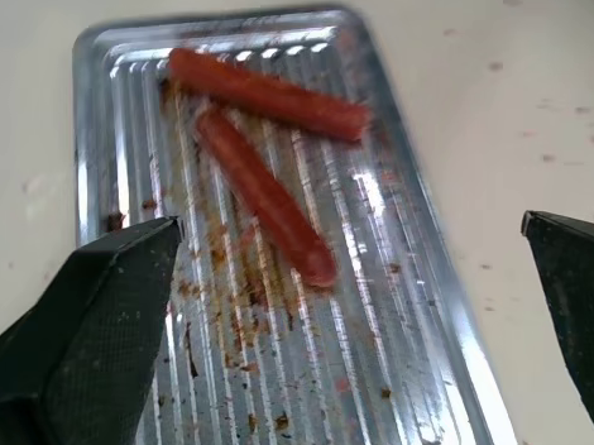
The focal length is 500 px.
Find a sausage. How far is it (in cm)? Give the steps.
Location: (272, 97)
Edge pixels: (170, 63), (365, 128)
Span in pixels = √((365 - 170)² + (128 - 63)²) = 206 px
Physical span ≈ 9.0 cm
Depth = focal length · physical span / span in pixels = 500 · 9.0 / 206 = 21.8 cm
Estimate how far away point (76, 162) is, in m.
0.199
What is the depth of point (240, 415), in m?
0.171
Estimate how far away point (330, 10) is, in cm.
24.7
